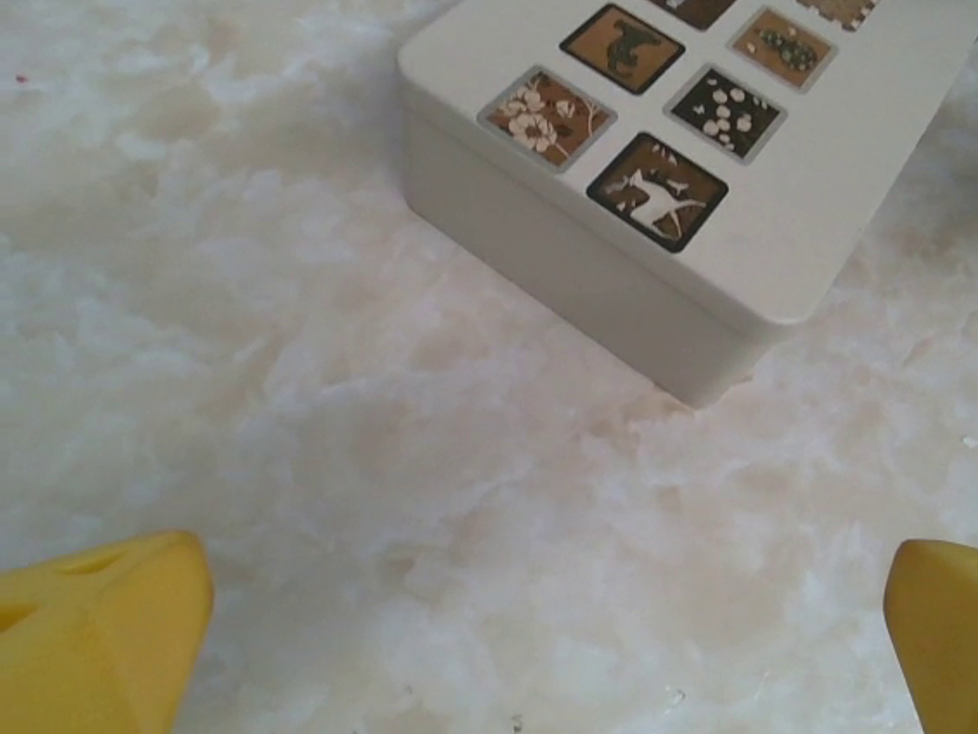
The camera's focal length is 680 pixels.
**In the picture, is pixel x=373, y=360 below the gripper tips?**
No.

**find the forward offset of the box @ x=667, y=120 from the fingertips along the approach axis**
0.193 m.

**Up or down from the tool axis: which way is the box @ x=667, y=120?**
Up.

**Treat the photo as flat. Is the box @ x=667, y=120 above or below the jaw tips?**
Above.

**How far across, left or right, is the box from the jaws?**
0.044 m right.

